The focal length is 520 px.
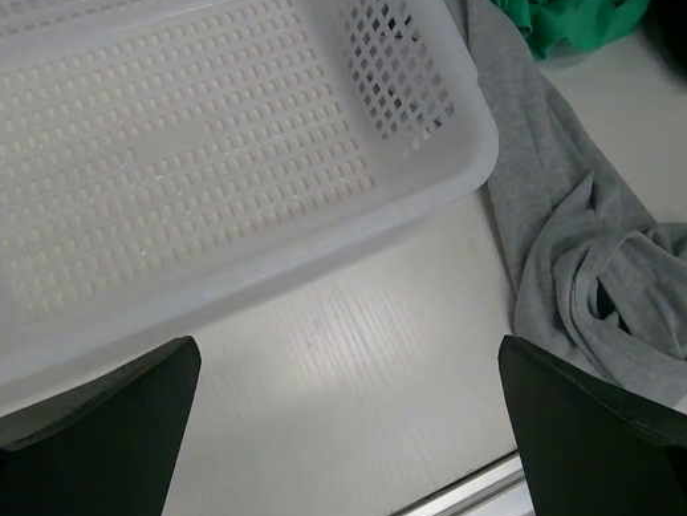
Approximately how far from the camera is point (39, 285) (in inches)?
13.40

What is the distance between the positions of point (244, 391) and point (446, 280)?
168 millimetres

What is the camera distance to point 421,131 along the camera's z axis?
0.349 meters

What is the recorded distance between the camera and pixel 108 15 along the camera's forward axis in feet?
1.251

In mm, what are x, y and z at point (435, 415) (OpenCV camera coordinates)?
(66, 114, 367)

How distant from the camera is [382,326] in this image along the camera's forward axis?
0.376m

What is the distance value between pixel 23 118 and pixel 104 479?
13.69 inches

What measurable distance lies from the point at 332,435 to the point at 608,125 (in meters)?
0.347

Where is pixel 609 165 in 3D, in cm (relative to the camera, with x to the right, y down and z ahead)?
(21.9, -7.6, 42.5)

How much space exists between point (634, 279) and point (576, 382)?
31.9 centimetres

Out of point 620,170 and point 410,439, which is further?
point 620,170

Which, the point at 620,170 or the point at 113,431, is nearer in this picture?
the point at 113,431

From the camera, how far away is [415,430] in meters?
0.363

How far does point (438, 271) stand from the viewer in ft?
1.287

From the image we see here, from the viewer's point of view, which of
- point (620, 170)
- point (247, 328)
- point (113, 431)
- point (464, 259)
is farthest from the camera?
point (620, 170)

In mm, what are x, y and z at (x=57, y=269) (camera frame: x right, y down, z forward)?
(-188, 8, 344)

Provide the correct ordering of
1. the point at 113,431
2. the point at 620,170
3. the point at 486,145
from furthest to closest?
the point at 620,170
the point at 486,145
the point at 113,431

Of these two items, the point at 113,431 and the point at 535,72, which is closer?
the point at 113,431

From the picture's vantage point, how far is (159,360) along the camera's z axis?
0.406 feet

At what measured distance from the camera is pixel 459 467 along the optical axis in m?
0.362

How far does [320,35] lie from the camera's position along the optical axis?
0.409 m

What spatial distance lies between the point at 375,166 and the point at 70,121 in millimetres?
217

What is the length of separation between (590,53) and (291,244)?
13.90 inches
